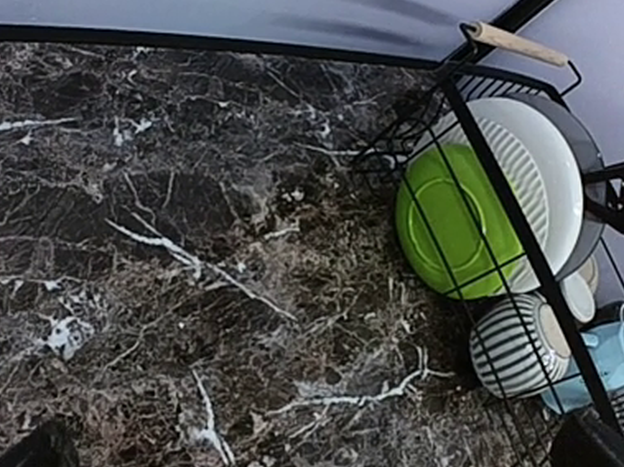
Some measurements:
to get centred horizontally in the frame, the lime-green plate @ (x=461, y=273) needs to go left.
As viewed by the camera, the striped grey bowl @ (x=517, y=336) sits, relative to the gripper fingers, on the right.
